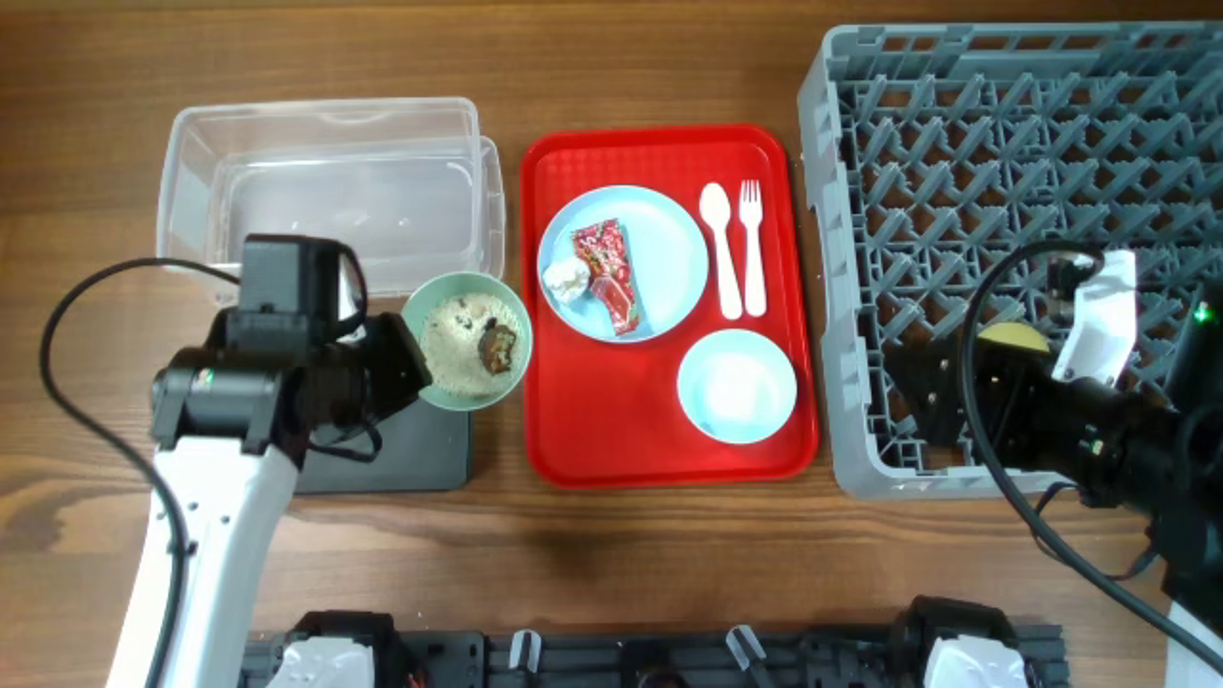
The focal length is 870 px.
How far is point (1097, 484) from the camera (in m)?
0.463
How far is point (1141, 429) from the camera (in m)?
0.450
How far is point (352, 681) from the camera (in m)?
0.644
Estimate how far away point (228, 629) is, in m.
0.437
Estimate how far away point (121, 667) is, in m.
0.415
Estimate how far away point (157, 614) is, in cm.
42.4
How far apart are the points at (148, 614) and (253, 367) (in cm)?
13.5
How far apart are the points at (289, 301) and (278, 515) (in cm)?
13.1
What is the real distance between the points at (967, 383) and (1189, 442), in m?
0.108
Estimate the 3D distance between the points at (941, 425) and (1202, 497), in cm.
14.6
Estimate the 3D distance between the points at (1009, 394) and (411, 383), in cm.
40.3
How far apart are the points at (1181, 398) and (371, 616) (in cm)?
58.5
